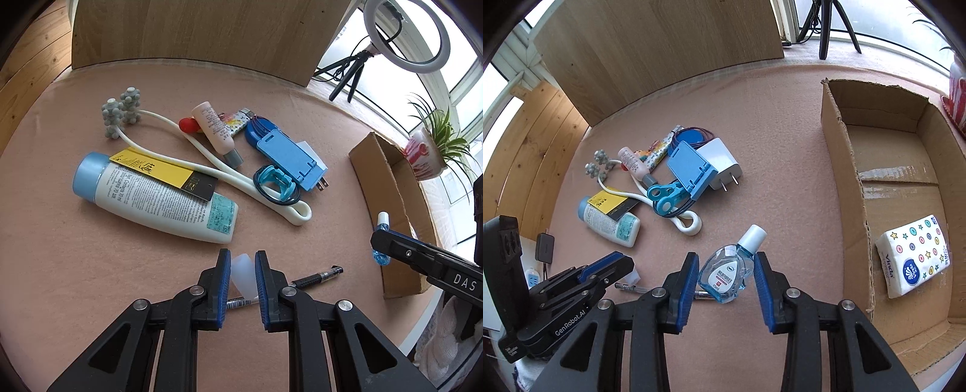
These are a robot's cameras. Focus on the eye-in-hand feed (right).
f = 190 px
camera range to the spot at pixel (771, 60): 27.1cm
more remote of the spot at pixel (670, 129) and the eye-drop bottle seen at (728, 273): The spot at pixel (670, 129)
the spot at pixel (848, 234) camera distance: 11.9cm
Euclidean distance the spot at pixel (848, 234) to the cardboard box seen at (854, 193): 3.6cm
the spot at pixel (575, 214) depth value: 28.0cm
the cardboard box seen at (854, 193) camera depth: 10.2cm
